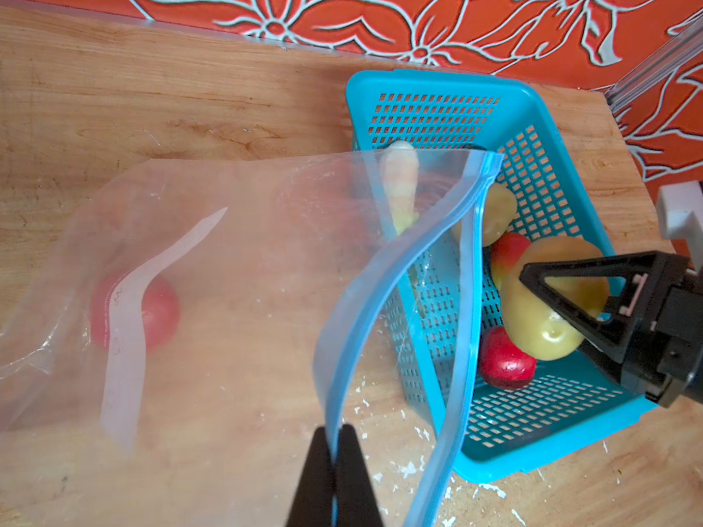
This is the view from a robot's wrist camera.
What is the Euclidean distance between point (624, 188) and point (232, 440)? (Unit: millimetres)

About 696 millimeters.

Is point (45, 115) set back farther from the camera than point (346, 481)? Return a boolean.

True

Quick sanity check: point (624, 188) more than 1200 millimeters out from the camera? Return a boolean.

False

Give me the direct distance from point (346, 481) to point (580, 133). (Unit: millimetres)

About 724 millimeters.

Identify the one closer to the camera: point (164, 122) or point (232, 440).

Point (232, 440).

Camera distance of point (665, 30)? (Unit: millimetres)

About 605 millimeters.

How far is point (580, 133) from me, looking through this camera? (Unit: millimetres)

About 619 millimeters.

